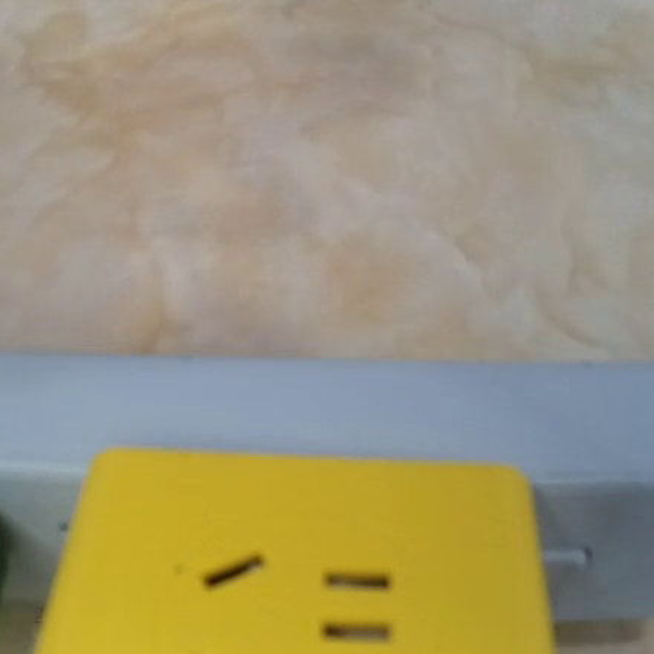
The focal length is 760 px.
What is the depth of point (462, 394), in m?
0.11
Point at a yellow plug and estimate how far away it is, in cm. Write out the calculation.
Location: (294, 565)
Edge pixels: (61, 559), (541, 559)
Apparent size = 541 − 61 = 480 px
True size ≈ 5.7 cm
Depth = focal length × true size / apparent size = 760 × 5.7 / 480 = 9.0 cm
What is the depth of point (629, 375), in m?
0.12
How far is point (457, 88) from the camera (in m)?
0.22
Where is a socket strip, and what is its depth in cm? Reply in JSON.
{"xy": [242, 402], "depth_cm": 11.2}
